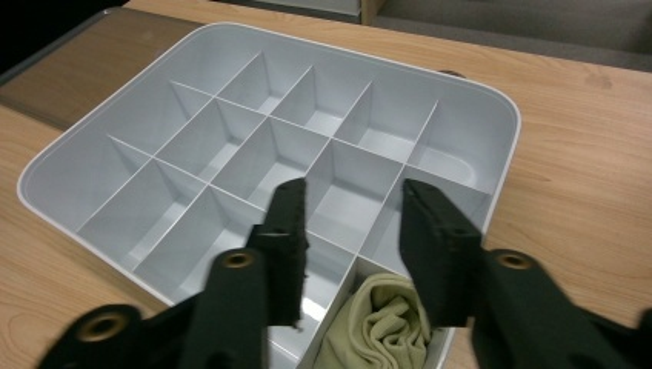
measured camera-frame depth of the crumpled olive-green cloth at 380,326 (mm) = 186
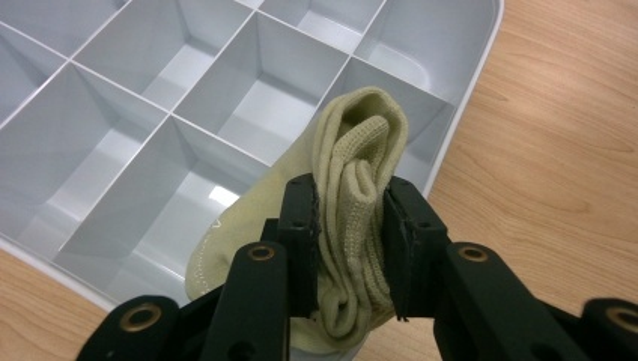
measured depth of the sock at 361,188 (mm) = 92
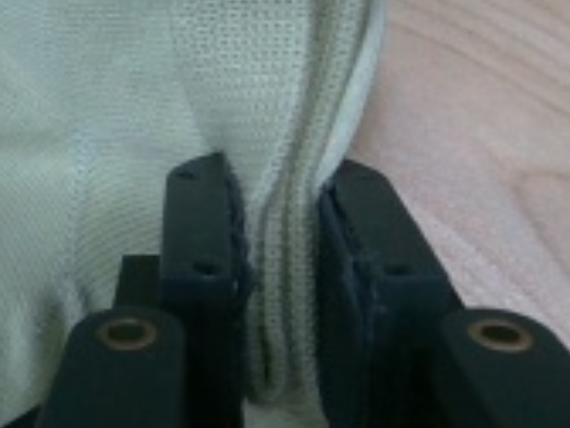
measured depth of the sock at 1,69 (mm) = 95
